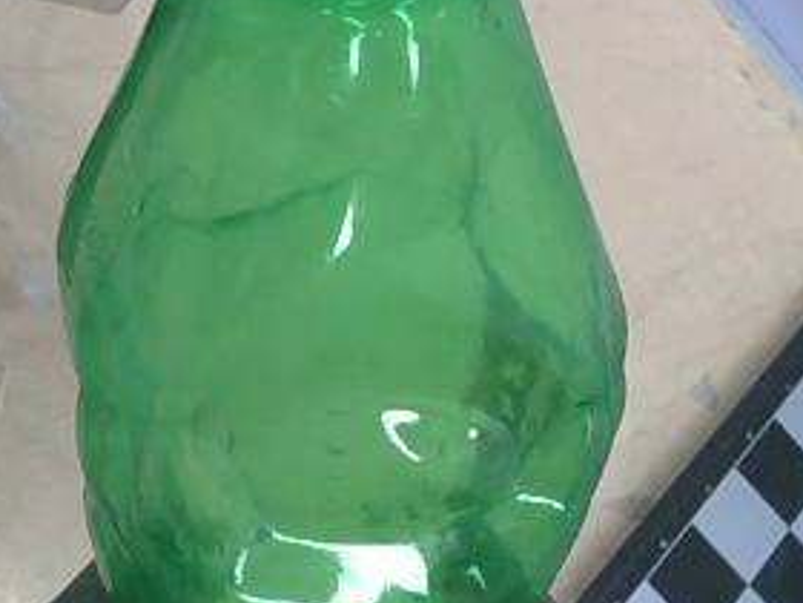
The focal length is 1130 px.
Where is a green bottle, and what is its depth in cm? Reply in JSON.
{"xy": [345, 311], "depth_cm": 8.3}
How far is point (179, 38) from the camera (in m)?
0.081
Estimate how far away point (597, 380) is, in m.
0.095
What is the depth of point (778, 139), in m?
0.577
